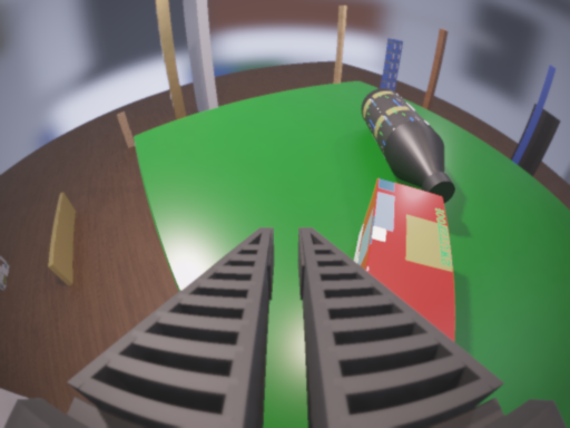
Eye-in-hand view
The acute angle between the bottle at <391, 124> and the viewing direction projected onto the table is 2°.
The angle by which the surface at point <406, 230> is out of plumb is 90°.
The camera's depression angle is 46°.
